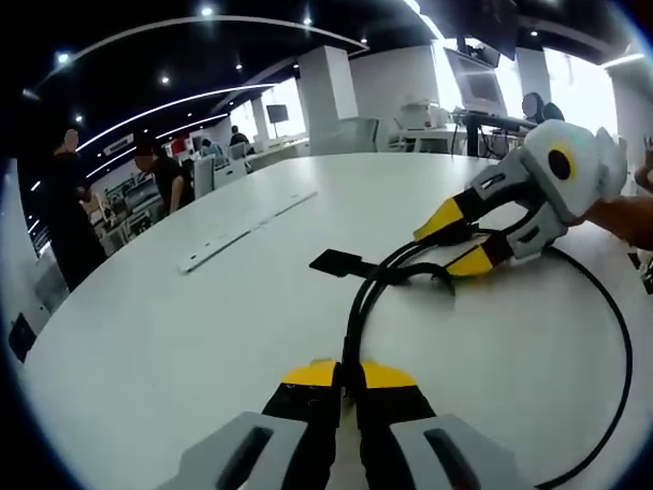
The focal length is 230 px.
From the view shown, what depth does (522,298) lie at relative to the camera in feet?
0.412

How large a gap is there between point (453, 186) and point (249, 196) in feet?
1.547

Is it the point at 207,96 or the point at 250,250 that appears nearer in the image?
the point at 250,250

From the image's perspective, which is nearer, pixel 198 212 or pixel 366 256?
pixel 366 256

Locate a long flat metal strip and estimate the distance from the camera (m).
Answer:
(246, 230), 0.348 m

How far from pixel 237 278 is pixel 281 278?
0.056 meters

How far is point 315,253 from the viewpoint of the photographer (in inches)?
9.76

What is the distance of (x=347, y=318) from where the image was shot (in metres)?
0.160

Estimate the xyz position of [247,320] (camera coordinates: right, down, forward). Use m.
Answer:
(-0.068, 0.063, 0.177)

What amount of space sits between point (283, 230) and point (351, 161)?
1.495 ft

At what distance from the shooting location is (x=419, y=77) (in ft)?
10.359

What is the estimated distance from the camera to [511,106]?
7.223ft

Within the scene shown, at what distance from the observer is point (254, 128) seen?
225.00 inches

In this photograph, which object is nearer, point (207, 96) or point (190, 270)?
point (190, 270)

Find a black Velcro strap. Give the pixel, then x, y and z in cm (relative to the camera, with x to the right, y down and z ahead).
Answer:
(343, 265), at (1.6, 2.0, 21.7)

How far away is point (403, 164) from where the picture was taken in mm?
541

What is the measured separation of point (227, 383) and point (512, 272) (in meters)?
0.248

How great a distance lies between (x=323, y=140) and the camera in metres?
1.862

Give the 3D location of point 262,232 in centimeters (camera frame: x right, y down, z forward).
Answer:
(-9.5, -1.9, 32.9)

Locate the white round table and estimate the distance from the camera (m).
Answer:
(176,332), 0.176 m

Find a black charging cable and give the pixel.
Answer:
(357, 311)
